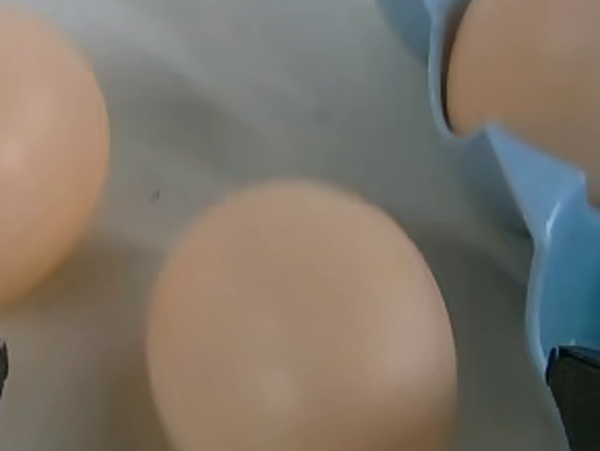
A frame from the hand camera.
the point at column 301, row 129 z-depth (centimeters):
15.9
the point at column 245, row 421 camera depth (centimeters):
8.9
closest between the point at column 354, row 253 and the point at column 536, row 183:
point at column 354, row 253
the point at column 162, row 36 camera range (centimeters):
16.4
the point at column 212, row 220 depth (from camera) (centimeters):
10.2
